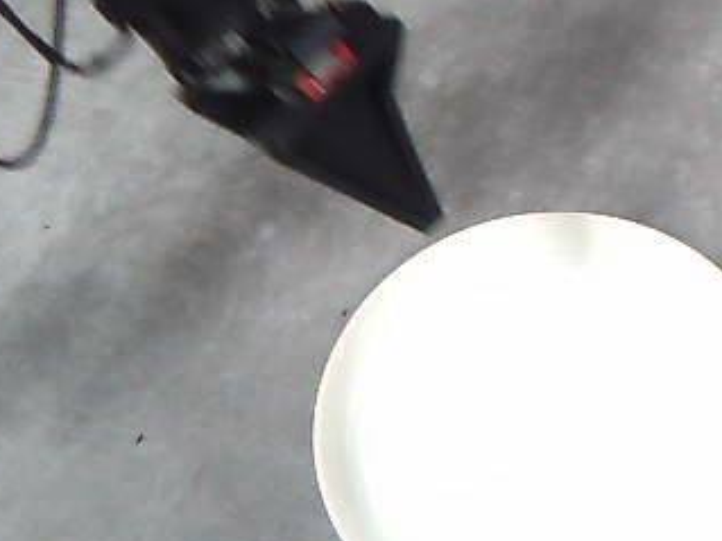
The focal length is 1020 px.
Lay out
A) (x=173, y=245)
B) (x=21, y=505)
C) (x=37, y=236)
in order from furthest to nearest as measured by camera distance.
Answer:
1. (x=37, y=236)
2. (x=173, y=245)
3. (x=21, y=505)

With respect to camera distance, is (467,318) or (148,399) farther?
(148,399)

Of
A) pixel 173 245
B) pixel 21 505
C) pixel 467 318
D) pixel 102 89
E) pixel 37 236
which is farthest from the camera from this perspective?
pixel 102 89

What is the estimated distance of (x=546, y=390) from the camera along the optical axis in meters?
0.46

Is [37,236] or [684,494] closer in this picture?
[684,494]

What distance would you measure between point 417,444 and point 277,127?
0.16 metres

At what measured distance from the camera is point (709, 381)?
1.423 feet

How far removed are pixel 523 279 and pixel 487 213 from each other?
0.06 metres

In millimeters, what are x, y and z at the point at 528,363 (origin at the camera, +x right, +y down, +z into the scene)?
(78, 43, 468)

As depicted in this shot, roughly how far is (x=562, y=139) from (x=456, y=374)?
15.5 centimetres

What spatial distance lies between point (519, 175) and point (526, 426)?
153mm

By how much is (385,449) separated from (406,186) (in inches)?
5.00

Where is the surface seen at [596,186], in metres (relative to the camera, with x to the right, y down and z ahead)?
(0.122, -0.044, 0.524)

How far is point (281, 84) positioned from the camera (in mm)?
375

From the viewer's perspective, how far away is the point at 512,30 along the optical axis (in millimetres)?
609

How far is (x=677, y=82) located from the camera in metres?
0.55

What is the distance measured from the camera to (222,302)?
556 millimetres

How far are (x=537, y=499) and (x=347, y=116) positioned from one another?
180 millimetres

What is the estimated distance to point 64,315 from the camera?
23.11 inches

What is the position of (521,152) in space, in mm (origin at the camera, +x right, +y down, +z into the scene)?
(87, -64, 552)

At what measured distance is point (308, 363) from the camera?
515 mm

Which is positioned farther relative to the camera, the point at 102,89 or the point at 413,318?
the point at 102,89

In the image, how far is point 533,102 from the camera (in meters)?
0.57
